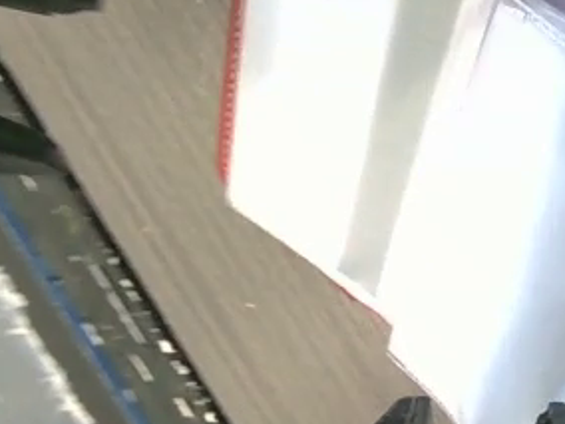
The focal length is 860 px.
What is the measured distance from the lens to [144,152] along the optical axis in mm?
290

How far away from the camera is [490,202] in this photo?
16.7 cm

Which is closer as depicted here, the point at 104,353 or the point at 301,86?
the point at 301,86

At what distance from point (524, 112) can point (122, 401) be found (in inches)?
10.66

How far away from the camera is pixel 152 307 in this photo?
33.1cm

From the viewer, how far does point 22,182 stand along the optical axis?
371mm

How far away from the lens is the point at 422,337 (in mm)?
199

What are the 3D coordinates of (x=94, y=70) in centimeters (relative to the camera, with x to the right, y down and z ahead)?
(-5.5, -4.2, 29.4)

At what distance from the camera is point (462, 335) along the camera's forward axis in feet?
0.611

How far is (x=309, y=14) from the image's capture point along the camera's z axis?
0.191 meters

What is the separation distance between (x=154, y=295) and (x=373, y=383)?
0.111 m

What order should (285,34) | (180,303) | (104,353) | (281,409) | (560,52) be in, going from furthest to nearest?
(104,353) > (180,303) > (281,409) > (285,34) > (560,52)

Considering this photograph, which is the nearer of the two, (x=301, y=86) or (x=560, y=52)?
(x=560, y=52)

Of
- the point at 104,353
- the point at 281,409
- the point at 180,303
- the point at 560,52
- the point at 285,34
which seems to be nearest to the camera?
the point at 560,52

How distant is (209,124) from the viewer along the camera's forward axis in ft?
0.836

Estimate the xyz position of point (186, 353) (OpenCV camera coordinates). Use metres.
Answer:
(-0.034, 0.052, 0.327)

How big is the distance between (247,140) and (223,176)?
33mm

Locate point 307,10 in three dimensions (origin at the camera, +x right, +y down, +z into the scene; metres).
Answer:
(0.006, -0.042, 0.191)

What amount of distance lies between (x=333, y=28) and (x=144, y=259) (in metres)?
0.155

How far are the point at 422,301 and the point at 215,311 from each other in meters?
0.113

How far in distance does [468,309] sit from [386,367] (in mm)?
56

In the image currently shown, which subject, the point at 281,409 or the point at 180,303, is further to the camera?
the point at 180,303

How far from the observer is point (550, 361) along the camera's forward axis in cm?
16.7
